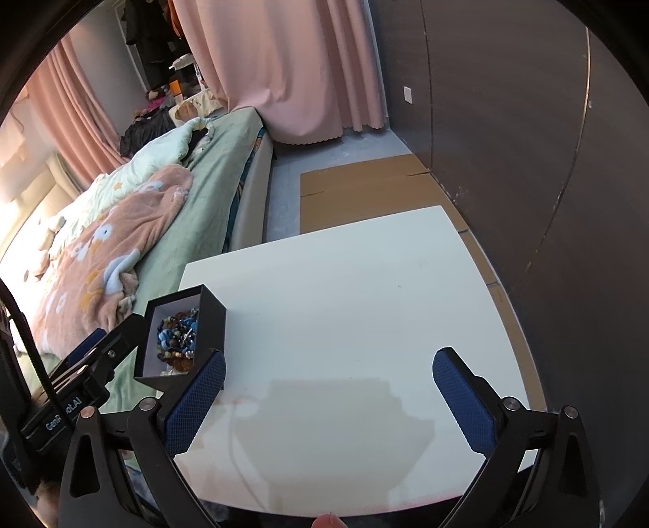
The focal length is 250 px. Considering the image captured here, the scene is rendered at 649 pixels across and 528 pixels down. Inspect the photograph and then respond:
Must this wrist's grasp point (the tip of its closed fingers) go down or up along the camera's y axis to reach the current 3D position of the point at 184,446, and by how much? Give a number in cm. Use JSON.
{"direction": "down", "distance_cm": 2.0}

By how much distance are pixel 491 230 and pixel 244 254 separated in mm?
749

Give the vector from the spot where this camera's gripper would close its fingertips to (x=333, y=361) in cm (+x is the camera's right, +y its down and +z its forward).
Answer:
(0.4, 4.7, 11.6)

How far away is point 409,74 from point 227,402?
1.366 metres

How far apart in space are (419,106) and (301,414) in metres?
1.255

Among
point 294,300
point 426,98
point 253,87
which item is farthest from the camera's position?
point 253,87

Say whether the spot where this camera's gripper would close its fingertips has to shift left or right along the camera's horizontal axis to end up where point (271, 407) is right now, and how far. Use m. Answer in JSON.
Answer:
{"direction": "left", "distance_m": 0.059}

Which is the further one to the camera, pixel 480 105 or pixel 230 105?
pixel 230 105

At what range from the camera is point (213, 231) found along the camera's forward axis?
0.535 meters

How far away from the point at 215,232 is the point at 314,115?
1101 millimetres

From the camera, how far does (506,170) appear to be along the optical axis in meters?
0.516

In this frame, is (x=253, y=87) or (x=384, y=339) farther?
(x=253, y=87)

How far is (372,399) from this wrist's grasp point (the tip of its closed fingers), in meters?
0.120

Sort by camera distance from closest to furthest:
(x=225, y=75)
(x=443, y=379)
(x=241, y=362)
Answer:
(x=443, y=379)
(x=241, y=362)
(x=225, y=75)

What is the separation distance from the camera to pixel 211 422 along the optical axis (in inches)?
8.82

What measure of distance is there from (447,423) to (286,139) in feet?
5.097

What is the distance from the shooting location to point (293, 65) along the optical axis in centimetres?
100.5

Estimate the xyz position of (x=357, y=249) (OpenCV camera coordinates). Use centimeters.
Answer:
(3.9, -4.0, 32.3)

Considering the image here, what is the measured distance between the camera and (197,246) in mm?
458

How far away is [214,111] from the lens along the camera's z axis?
1.231 metres

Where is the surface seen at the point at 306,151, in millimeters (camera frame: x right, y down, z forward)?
(-139, -833, 1474)

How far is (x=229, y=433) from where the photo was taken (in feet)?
0.705

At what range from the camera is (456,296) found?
250 mm

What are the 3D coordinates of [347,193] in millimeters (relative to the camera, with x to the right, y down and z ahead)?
(90, -394, 1106)

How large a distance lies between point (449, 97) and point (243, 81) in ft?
3.707

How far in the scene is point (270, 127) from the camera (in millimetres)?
1245

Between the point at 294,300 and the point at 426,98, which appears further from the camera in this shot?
the point at 426,98
